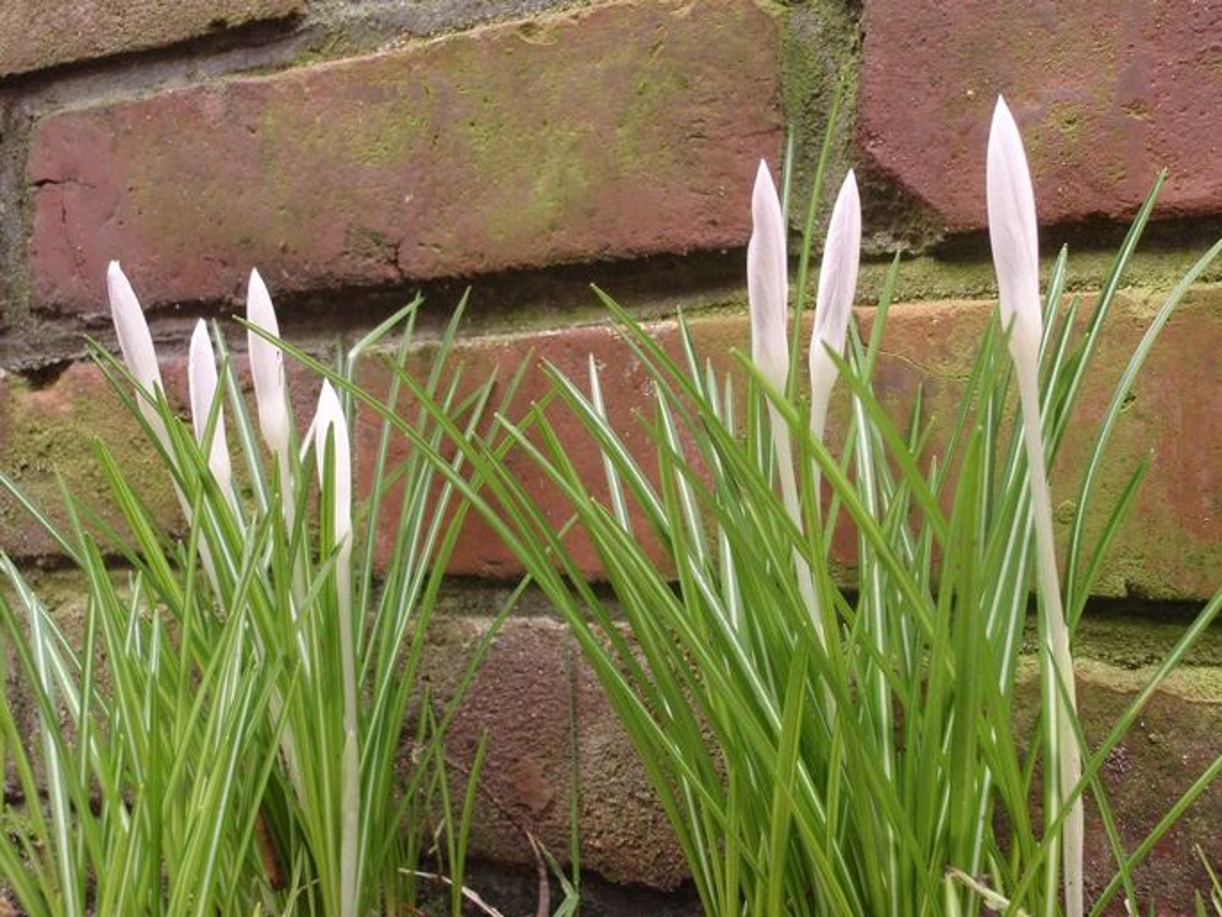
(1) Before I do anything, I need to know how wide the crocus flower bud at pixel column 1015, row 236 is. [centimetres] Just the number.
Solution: 0.7
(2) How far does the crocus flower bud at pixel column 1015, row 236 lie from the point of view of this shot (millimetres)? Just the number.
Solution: 355
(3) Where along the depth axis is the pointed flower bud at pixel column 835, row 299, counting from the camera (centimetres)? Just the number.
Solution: 37.9
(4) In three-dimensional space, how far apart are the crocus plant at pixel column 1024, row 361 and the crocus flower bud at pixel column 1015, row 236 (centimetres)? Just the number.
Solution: 2.3
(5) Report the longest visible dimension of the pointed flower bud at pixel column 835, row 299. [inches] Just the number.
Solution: 1.9
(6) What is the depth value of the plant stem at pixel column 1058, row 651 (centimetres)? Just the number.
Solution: 37.6
